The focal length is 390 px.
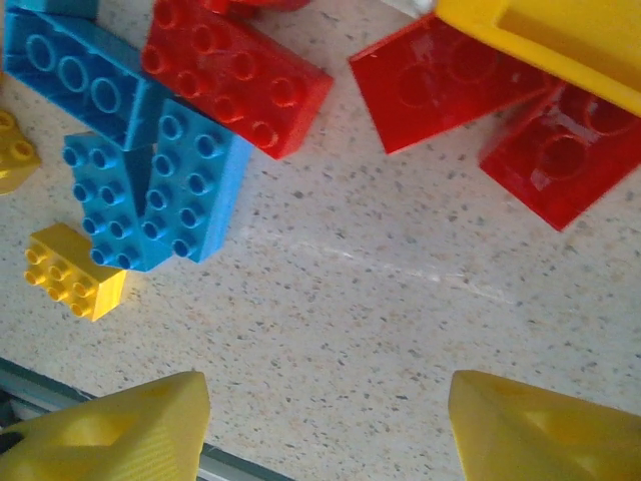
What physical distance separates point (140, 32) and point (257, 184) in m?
0.077

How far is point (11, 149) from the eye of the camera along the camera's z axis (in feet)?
0.635

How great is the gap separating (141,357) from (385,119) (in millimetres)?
215

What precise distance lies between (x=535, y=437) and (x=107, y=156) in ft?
0.562

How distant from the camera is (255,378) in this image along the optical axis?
22.1cm

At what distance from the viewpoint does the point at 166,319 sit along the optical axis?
0.738 ft

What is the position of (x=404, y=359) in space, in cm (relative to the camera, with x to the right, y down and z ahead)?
(3.8, 5.3, 18.2)

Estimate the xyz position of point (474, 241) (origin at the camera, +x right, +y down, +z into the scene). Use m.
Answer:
(0.058, -0.001, 0.149)

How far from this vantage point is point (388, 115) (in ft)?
0.390

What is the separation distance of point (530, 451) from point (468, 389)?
2.3 cm

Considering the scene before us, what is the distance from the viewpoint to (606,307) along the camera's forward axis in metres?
0.143

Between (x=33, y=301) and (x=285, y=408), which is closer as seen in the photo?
(x=285, y=408)

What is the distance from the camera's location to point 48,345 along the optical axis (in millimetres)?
278

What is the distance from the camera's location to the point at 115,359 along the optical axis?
0.258 meters

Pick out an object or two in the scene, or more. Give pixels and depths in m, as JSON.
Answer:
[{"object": "orange-yellow bin", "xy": [561, 41], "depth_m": 0.088}]

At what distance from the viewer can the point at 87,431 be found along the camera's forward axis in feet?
0.231

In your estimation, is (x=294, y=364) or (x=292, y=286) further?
(x=294, y=364)
